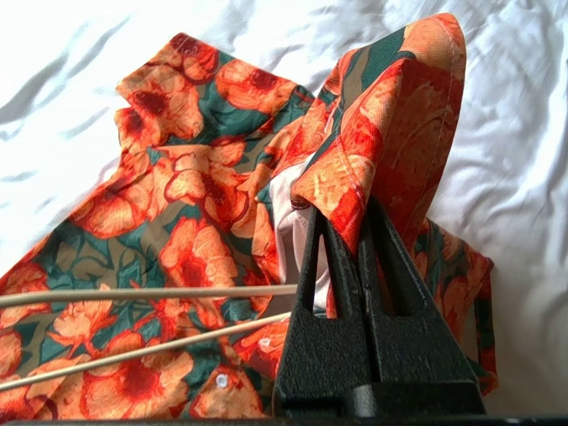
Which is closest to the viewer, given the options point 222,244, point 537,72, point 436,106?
point 436,106

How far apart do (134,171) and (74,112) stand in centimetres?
11.9

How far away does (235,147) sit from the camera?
441mm

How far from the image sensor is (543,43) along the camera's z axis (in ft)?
1.448

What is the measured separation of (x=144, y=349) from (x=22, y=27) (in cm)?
43.2

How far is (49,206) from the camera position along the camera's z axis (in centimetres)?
44.2

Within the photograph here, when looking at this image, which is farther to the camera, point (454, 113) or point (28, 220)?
point (28, 220)

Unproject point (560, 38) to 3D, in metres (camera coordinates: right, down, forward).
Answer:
(0.343, -0.216, 0.443)

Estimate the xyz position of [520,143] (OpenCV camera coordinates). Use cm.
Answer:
(26.7, -7.9, 40.9)

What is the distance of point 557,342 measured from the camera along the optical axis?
0.347 metres

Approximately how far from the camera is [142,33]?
0.496 metres

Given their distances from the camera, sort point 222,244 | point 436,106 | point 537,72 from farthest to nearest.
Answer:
point 537,72 > point 222,244 > point 436,106

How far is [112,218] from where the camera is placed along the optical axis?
1.416ft

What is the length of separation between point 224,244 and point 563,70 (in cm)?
44.5

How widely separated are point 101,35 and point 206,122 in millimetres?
193

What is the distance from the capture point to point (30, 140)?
467 millimetres

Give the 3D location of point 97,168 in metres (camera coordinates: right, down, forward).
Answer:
(-0.209, -0.050, 0.452)

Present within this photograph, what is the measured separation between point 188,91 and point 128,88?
0.067 meters

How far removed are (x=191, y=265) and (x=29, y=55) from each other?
14.13 inches

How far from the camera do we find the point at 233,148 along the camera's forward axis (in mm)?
442

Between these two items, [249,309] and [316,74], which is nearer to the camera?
[249,309]

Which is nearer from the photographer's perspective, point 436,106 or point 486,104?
point 436,106

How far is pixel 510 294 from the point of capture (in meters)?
0.365
